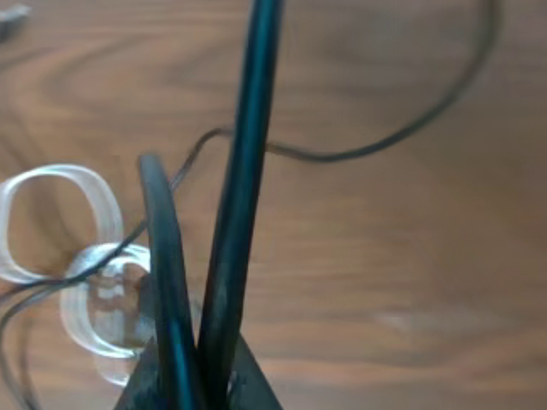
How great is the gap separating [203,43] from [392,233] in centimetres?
21.8

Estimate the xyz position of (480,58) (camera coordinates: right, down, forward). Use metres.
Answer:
(0.157, -0.114, 0.446)

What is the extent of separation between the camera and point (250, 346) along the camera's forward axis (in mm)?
397

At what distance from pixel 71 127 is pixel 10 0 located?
150 mm

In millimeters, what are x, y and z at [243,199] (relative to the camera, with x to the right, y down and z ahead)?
(-6, -1, 98)

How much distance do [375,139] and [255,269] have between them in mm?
135

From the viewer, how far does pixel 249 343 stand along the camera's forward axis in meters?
0.398

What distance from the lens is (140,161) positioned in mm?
429

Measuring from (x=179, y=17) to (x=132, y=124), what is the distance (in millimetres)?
105

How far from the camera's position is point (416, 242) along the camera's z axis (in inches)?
16.24

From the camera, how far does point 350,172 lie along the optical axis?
1.398 ft

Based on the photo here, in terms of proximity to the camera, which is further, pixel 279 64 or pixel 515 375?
pixel 279 64

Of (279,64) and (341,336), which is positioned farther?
(279,64)

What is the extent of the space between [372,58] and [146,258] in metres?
0.240

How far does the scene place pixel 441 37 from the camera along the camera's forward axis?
0.451m

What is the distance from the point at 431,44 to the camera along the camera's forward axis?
45.0 cm

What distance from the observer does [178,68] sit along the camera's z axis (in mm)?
453

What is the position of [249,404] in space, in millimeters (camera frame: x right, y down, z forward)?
(-4, 26, 74)

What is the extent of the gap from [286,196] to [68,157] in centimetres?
18.2

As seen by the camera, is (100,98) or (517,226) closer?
(517,226)

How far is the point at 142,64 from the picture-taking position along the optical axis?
0.454 m
